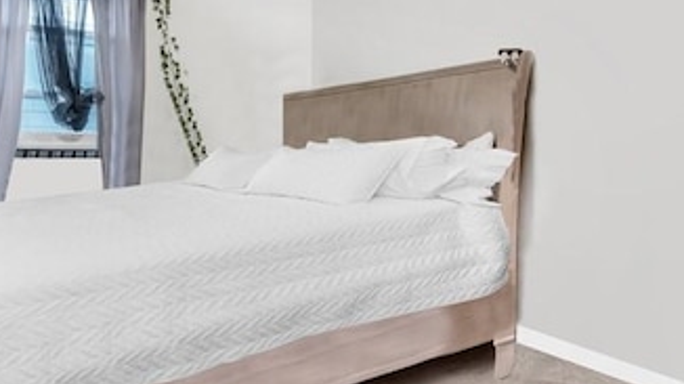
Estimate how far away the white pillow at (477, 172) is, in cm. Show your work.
Endpoints: (492, 132), (453, 201)
True span: about 32.8 cm
Span in the image = sqrt((492 - 453)^2 + (201 - 132)^2) = 79 px
Focal length: about 580 px
Distance from the camera = focal length * true span / span in the image = 580 * 32.8 / 79 = 240.8 cm
